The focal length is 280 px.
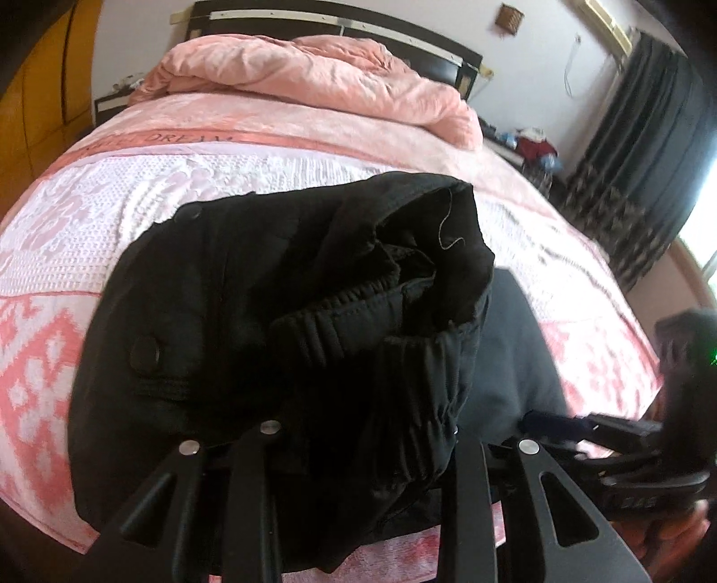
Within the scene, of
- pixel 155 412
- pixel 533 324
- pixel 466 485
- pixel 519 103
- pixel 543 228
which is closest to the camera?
pixel 466 485

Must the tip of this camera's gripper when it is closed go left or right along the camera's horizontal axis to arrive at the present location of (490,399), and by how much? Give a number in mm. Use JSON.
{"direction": "right", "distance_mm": 92}

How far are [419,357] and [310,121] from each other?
725 millimetres

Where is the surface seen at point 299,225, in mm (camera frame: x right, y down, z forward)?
(-28, -38, 125)

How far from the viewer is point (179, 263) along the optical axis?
4.81 inches

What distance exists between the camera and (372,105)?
714 mm

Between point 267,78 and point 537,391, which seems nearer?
point 537,391

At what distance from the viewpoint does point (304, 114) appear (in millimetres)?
630

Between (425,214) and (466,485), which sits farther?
(425,214)

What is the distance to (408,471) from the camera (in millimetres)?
73

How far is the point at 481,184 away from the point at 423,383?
71.0 cm

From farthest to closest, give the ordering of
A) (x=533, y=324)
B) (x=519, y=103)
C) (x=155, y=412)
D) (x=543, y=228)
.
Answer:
(x=519, y=103) > (x=543, y=228) > (x=533, y=324) > (x=155, y=412)

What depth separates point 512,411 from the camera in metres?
0.170

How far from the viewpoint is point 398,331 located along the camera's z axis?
91 mm

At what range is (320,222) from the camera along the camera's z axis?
124 mm

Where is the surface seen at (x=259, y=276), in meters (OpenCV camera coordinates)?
(-0.047, -0.014, 0.123)

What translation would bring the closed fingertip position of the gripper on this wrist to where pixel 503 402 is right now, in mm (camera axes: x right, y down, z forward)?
(106, 36, 41)

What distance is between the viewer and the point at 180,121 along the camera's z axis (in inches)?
17.85

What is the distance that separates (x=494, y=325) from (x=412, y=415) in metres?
0.171

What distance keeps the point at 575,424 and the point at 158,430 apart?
0.263 m

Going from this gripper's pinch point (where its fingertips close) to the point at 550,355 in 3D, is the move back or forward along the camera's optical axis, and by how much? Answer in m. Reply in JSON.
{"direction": "forward", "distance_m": 0.093}

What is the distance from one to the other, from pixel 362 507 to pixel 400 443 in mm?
30

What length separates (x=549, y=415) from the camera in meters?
0.158

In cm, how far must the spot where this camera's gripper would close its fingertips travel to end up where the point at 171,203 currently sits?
32.0

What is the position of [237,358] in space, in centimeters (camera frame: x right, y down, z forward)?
(-5.4, 2.4, 11.2)

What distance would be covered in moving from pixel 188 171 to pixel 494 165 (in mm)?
1002

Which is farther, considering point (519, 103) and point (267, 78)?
point (519, 103)
